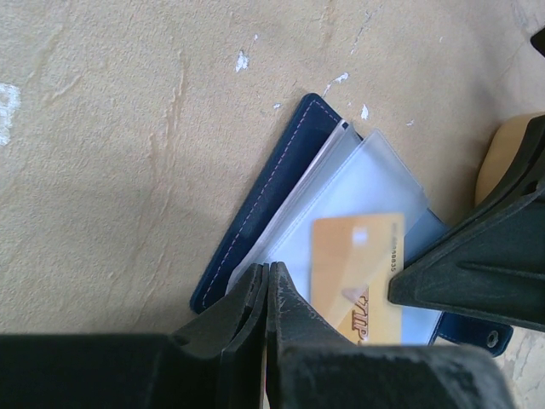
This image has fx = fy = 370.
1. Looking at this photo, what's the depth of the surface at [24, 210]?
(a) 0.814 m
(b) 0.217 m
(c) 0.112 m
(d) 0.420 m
(c) 0.112 m
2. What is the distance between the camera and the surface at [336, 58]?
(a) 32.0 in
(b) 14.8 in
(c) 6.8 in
(c) 6.8 in
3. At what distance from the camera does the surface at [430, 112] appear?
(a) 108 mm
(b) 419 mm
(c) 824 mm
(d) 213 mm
(d) 213 mm
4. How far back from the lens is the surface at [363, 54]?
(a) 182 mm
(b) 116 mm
(a) 182 mm
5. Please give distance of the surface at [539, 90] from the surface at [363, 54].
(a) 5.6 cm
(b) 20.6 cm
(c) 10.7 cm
(b) 20.6 cm
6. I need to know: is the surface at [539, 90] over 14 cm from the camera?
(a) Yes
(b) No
(a) Yes
